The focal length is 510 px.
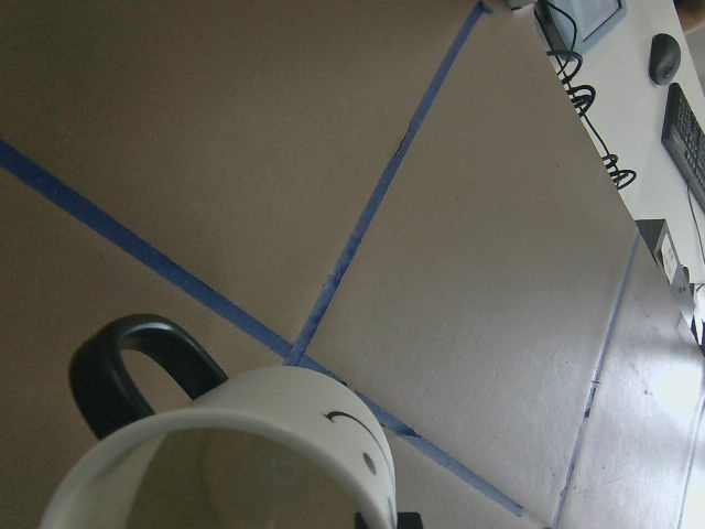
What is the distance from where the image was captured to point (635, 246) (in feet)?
2.172

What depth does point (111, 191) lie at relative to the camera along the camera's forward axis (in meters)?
0.249

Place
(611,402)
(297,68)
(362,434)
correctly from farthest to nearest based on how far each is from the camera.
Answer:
(611,402) > (297,68) > (362,434)

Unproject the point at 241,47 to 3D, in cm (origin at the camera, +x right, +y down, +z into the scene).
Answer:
(-6.3, -12.5, 29.3)

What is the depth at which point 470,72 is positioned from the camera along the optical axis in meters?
0.430

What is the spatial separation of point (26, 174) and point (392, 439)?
0.286 metres

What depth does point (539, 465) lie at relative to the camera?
20.16 inches

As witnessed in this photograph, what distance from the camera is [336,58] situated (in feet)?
1.108

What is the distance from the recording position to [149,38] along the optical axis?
0.850 feet

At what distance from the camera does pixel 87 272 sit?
0.242m

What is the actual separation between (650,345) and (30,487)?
2.385ft

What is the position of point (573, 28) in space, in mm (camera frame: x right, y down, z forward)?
(297, -321, 686)

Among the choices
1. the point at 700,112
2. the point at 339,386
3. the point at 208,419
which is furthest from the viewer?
the point at 700,112

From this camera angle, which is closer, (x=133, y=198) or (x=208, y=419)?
(x=208, y=419)

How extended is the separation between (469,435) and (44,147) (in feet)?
1.226

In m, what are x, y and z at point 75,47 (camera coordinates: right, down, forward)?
(-0.129, -0.102, 0.237)

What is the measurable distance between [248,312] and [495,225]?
0.832ft

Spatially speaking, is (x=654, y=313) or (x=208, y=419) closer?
(x=208, y=419)

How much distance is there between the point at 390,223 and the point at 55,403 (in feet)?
0.770

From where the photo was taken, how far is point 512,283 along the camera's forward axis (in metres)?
0.476

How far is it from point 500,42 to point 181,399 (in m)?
0.398

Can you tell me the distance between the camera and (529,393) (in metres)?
0.499

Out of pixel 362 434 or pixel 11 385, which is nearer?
pixel 362 434
